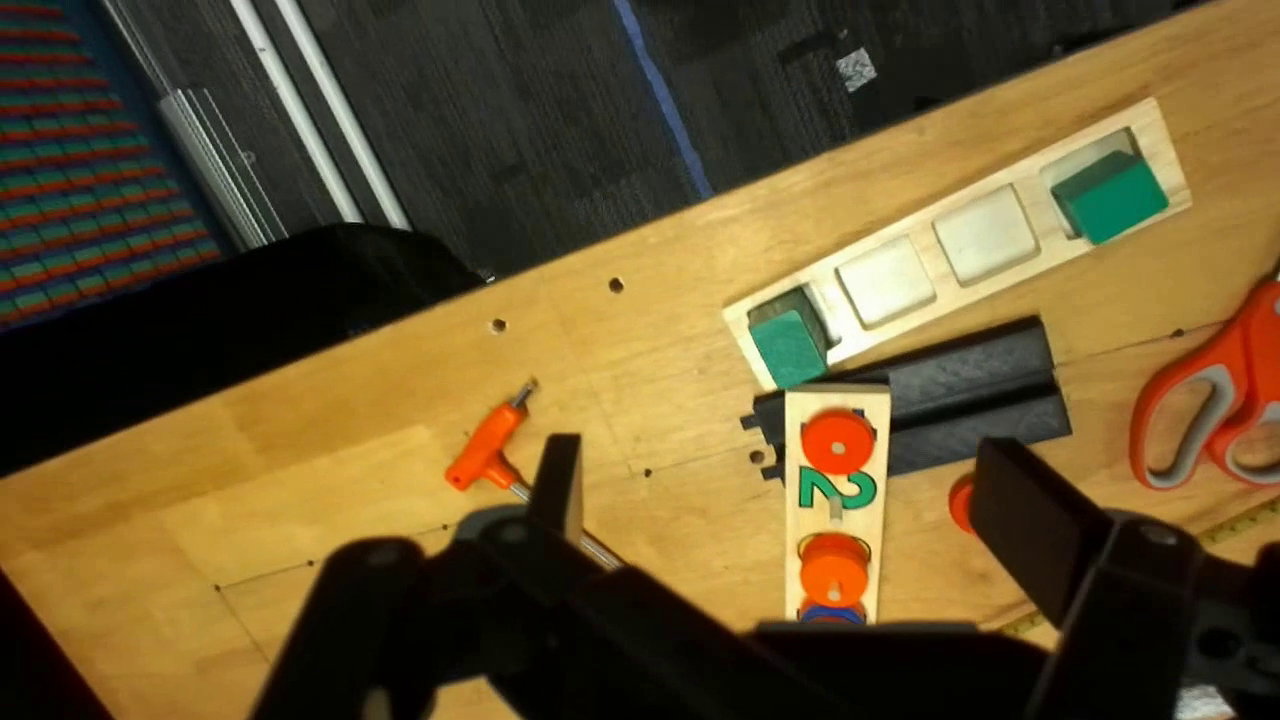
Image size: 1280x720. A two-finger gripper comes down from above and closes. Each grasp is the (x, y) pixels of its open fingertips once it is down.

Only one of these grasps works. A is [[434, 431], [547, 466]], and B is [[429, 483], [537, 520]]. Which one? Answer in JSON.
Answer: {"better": "A", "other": "misses"}

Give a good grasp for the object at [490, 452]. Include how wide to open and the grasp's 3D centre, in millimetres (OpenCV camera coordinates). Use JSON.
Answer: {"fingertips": [[457, 425], [532, 443]], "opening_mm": 52, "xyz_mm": [-96, 46, 473]}

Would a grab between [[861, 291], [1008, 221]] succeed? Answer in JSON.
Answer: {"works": false, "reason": "slips"}

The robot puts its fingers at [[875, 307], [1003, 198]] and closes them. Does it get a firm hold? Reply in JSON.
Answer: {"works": false, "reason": "slips"}

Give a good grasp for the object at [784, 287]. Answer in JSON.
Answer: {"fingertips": [[899, 191], [963, 320]]}

